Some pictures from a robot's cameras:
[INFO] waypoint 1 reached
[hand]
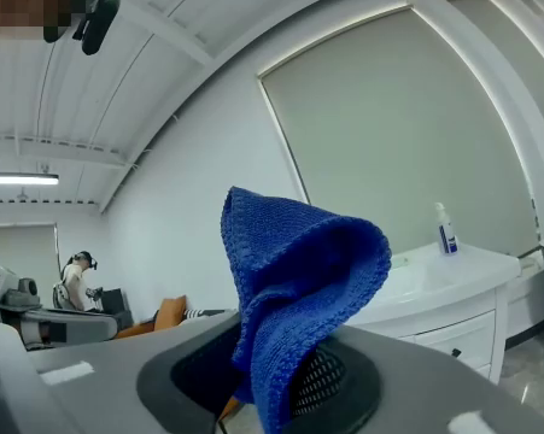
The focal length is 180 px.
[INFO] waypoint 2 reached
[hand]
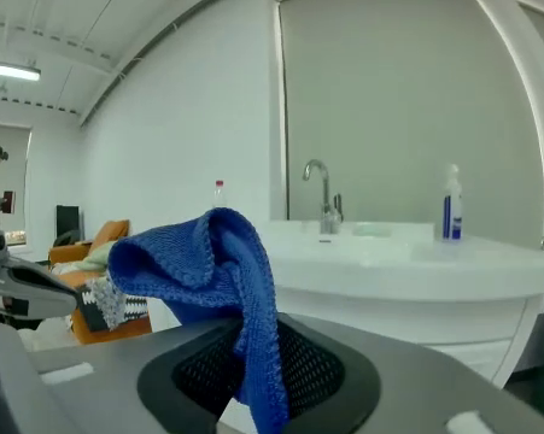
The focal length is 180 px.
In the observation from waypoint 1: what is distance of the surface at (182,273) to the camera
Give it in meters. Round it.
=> 1.7 metres
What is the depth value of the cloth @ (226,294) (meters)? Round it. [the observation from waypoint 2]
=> 0.1 metres
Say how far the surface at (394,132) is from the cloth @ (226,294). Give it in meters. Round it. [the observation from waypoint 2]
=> 1.0 metres
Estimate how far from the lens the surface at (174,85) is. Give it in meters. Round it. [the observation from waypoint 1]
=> 1.5 metres
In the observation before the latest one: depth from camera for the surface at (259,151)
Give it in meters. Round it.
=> 1.3 metres
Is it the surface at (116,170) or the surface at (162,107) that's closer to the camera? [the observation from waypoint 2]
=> The surface at (162,107)
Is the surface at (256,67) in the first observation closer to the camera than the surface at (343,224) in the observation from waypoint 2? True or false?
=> False
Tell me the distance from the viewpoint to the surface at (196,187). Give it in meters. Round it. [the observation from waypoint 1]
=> 1.6 metres
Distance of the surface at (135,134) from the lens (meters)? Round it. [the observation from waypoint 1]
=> 1.9 metres
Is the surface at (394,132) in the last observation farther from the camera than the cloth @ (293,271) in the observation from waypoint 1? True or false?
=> True
